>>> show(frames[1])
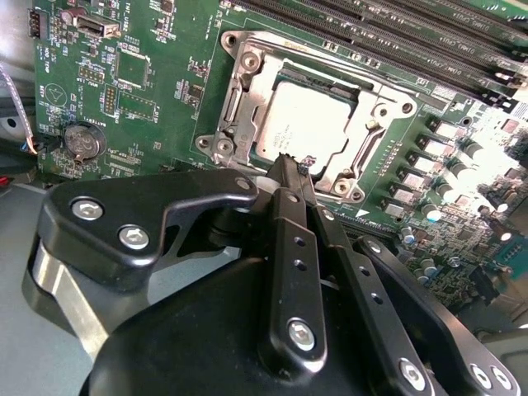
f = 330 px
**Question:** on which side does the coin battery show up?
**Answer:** left

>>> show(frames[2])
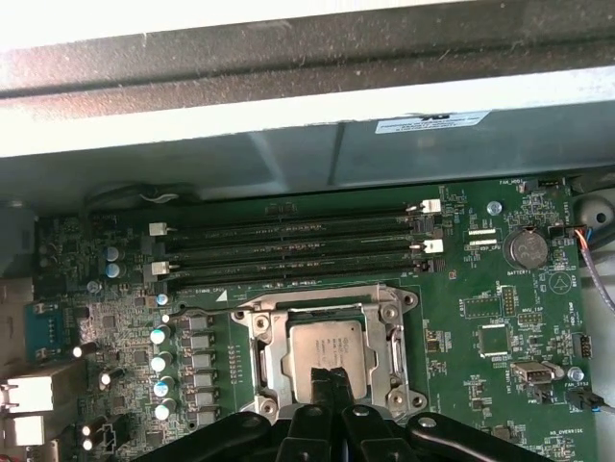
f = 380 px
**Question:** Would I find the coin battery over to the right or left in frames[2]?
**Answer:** right

